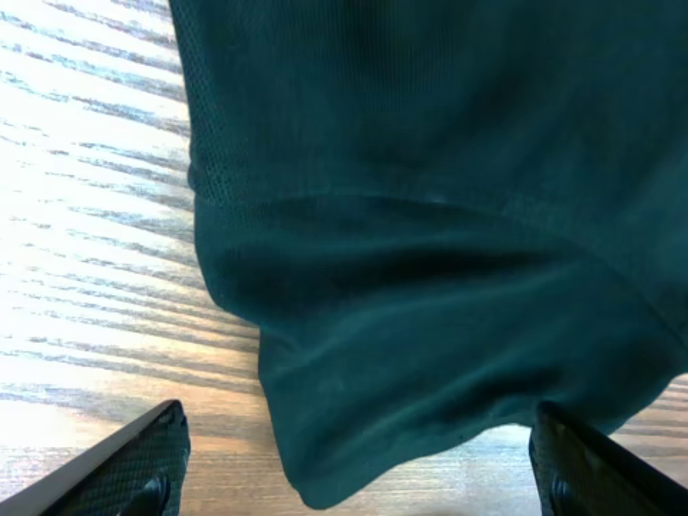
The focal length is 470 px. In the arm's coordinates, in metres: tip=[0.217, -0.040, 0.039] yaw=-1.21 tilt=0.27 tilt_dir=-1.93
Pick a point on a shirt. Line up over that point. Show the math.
Shirt: at (479, 215)
Going straight down, the gripper lands at: (324, 271)
Error right in the picture ≈ 0.046 m
Error up in the picture ≈ 0.012 m
Picture right, in the arm's axes = (cos(yaw), sin(yaw)) = (cos(-1.21), sin(-1.21)) = (0.353, -0.936)
Picture up, in the arm's axes = (-sin(yaw), cos(yaw)) = (0.936, 0.353)
Move = error right × picture right + error up × picture up = 0.046 × (0.353, -0.936) + 0.012 × (0.936, 0.353) = (0.027, -0.039) m
New position = tip + move = (0.217, -0.040) + (0.027, -0.039) = (0.244, -0.079) m
Distance to move = √(0.027² + (-0.039)²) = 0.047 m
Already lined up (within 0.02 m)? 0.047 ≥ 0.02, so no
